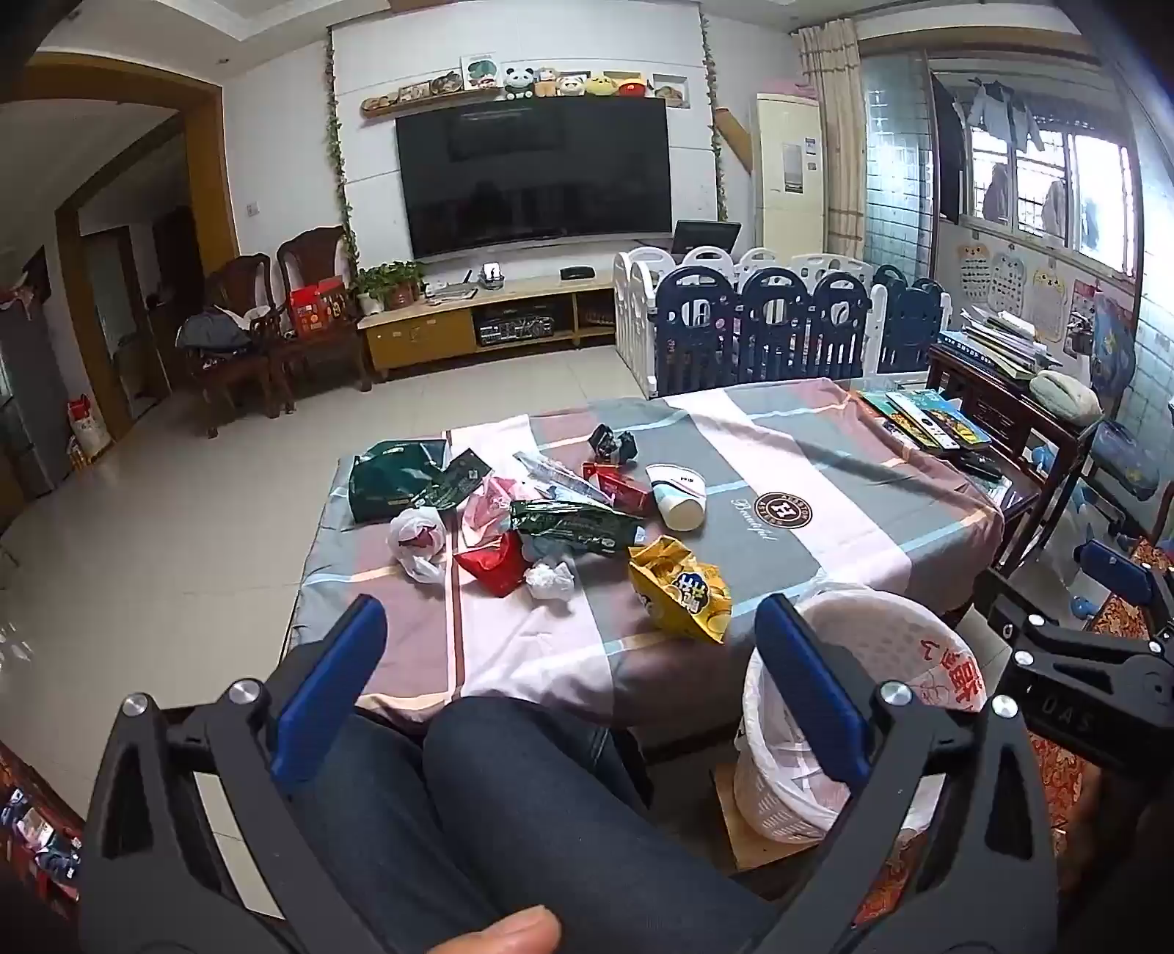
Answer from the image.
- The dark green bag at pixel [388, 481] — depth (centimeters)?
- Maybe 59.2cm.
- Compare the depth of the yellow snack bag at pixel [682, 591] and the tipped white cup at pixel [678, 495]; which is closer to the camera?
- Looks like the yellow snack bag.
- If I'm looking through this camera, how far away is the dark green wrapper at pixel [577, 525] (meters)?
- That's 0.469m.
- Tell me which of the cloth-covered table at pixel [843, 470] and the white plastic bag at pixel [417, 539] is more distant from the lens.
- The farther one is the cloth-covered table.
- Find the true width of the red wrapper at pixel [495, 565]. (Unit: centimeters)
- 5.9cm, roughly.
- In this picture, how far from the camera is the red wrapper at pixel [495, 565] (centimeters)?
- 47.5cm from the camera.
